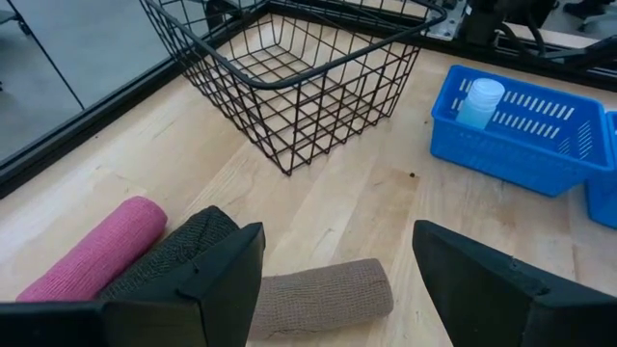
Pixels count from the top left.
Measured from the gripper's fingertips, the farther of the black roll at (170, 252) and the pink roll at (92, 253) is the pink roll.
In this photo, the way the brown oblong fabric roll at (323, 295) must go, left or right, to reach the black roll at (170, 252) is left.
